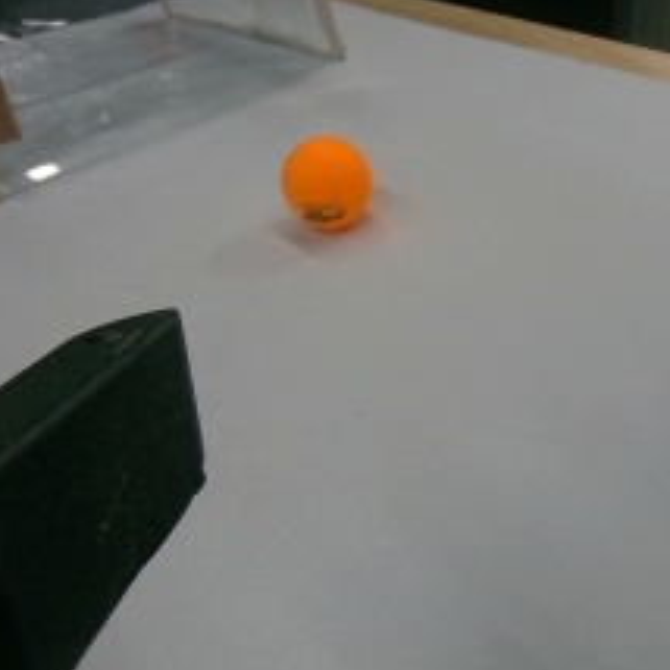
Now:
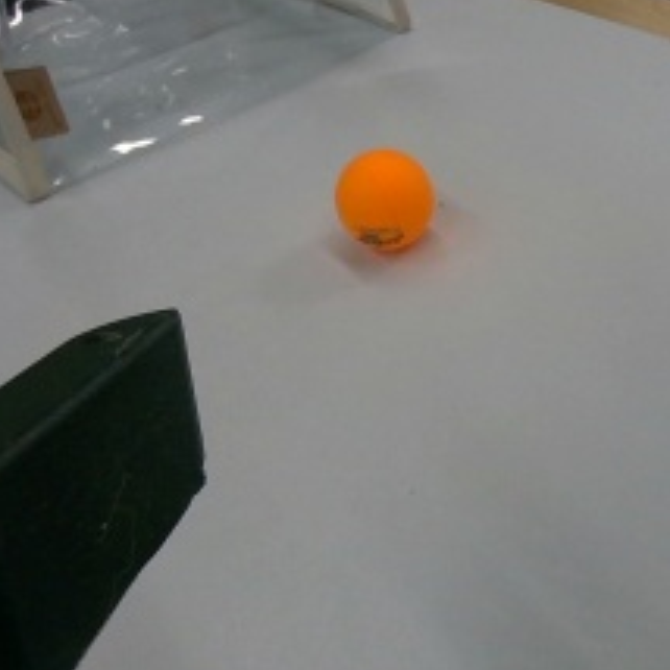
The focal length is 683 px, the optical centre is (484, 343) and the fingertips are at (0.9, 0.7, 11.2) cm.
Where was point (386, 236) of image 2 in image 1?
[329, 211]
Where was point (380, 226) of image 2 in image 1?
[323, 202]
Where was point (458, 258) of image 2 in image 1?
[401, 237]
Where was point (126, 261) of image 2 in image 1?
[81, 250]
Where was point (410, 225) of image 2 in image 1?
[351, 203]
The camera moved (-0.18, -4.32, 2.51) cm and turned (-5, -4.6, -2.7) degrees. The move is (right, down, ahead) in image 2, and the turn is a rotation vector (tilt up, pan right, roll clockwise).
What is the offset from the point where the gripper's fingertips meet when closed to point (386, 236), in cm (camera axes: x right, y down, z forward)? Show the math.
Same point in image 1: (329, 211)
Lens distortion: small
Without the rotation = (329, 211) rotated by (5, 4.6, 2.7) degrees = (391, 144)
Shift in y = 144 - 236 = -92 px
Pixels from centre = 144 - 343 = -199 px
Depth = (focal length × move down - pixels from centre × move ahead) / shift = (683 × (-4.32) - (-199) × 2.51) / (-92) = (-2950.56 - (-499.49)) / (-92) = -2451.07 / (-92) = 26.6 cm
Right of the camera = (x - centre x) × depth / focal length = (386 - 484) × 26.6 / 683 = -3.8 cm
Down from the camera = (y - centre y) × depth / focal length = (236 - 343) × 26.6 / 683 = -4.2 cm
Offset = (right, down, depth) - fingertips = (-3.8, -4.2, 26.6) - (0.9, 0.7, 11.2) = (-4.7, -4.9, 15.4) cm
Between the fingers? no
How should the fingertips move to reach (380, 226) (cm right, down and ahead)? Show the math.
Same point in image 1: (323, 202)
Lens distortion: small
Without the rotation = (323, 202) rotated by (5, 4.6, 2.7) degrees = (385, 135)
Shift in y = 135 - 226 = -91 px
Pixels from centre = 135 - 343 = -208 px
Depth = (focal length × move down - pixels from centre × move ahead) / shift = (683 × (-4.32) - (-208) × 2.51) / (-91) = (-2950.56 - (-522.08)) / (-91) = -2428.48 / (-91) = 26.7 cm
Right of the camera = (x - centre x) × depth / focal length = (380 - 484) × 26.7 / 683 = -4.1 cm
Down from the camera = (y - centre y) × depth / focal length = (226 - 343) × 26.7 / 683 = -4.6 cm
Offset = (right, down, depth) - fingertips = (-4.1, -4.6, 26.7) - (0.9, 0.7, 11.2) = (-5.0, -5.3, 15.5) cm
Between the fingers? no
